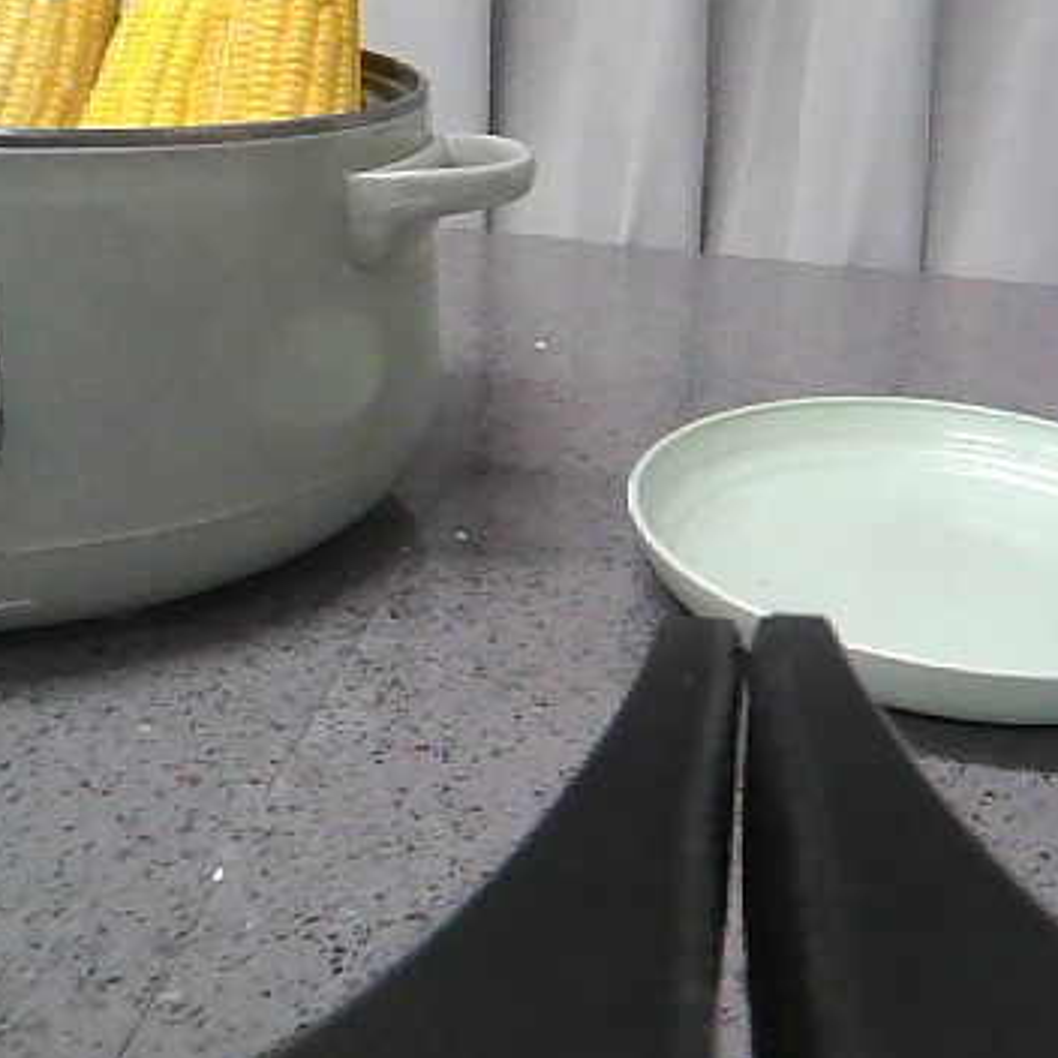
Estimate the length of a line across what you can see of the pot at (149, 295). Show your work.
Real size ≈ 12.1 cm
Edges: (130, 132), (186, 595)
Size in the image = √((186 − 130)² + (595 − 132)²) = 466 px
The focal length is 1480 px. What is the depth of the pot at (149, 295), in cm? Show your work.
Depth = focal length × real size ÷ size in the image = 1480 × 12.1 ÷ 466 = 38.4 cm
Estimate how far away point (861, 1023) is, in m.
0.065
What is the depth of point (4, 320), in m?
0.338
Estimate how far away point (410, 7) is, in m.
0.819
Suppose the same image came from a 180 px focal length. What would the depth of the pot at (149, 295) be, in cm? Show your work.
Depth = focal length × real size ÷ size in the image = 180 × 12.1 ÷ 466 = 4.7 cm
